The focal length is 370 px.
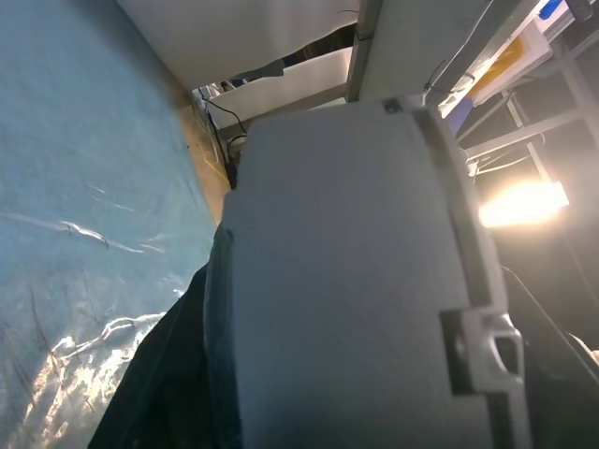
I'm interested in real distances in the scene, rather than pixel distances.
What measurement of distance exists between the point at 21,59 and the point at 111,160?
0.303 ft

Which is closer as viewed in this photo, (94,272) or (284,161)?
(284,161)

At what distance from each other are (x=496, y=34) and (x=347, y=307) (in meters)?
0.34

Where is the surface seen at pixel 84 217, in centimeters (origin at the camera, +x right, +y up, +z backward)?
(-13.6, 0.7, -23.5)

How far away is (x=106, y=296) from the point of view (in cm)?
22.5

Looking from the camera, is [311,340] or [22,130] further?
[22,130]

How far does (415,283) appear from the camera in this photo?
63 mm

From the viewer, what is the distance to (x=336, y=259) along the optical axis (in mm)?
63

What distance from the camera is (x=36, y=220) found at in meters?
0.19

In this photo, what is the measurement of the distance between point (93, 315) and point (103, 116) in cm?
20.5

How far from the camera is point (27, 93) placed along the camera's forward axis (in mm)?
230

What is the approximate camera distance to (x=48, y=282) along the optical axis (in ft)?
0.59

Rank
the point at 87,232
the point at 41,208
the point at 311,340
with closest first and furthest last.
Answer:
the point at 311,340 < the point at 41,208 < the point at 87,232

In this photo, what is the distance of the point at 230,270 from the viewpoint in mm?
63

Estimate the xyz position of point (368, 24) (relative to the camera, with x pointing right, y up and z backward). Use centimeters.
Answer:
(9.9, 28.8, -51.5)

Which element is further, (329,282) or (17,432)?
(17,432)

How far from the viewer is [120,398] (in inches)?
2.50

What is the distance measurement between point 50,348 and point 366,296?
0.17 m

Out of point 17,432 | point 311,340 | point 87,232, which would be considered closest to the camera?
point 311,340

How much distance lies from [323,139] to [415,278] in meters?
0.03

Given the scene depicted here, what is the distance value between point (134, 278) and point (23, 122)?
0.12 m

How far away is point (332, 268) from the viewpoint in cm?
6.3

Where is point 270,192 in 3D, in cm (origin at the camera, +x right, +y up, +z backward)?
(-0.5, 0.7, -6.8)
